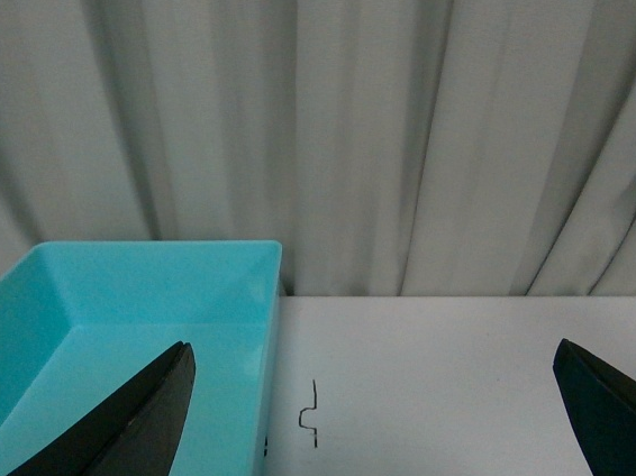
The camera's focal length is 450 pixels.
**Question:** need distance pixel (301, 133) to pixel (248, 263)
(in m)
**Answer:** 0.139 m

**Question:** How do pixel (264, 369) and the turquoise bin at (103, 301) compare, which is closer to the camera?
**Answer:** pixel (264, 369)

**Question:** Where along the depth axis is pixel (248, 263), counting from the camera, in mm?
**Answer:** 452 mm

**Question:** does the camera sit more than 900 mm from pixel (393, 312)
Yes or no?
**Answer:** no

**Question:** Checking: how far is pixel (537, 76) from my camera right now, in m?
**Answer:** 0.387 m

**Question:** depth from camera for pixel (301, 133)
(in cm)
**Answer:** 41.1 cm

